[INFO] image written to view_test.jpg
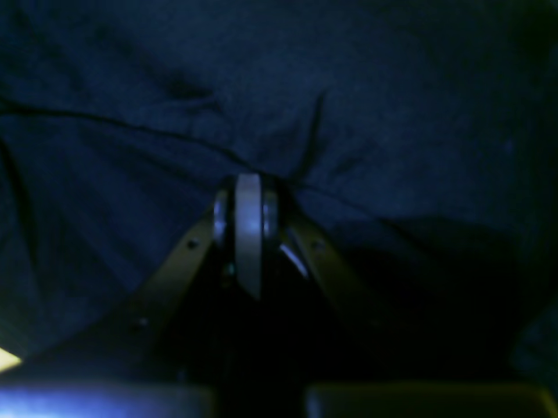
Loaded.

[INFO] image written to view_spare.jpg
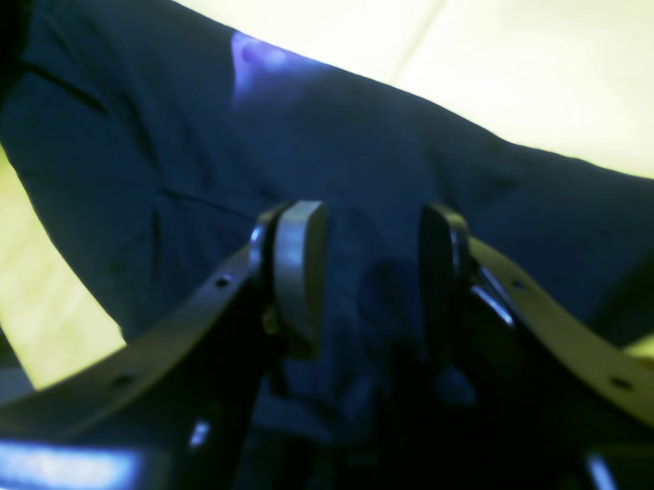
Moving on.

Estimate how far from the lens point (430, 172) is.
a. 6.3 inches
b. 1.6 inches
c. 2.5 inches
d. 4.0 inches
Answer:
a.
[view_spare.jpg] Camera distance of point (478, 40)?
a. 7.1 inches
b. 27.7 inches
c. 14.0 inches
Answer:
a.
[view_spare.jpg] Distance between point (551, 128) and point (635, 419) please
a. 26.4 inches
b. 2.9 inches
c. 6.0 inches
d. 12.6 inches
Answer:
c.
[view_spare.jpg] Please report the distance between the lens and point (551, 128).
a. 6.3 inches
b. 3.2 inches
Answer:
a.
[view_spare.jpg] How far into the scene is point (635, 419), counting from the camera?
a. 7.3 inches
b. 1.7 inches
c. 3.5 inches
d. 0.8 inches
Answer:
b.
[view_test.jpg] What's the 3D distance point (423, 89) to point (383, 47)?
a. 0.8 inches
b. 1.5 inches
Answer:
a.
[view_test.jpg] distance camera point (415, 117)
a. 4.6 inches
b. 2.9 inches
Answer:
a.
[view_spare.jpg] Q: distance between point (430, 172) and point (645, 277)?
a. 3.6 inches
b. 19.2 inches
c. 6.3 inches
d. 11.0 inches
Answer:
a.
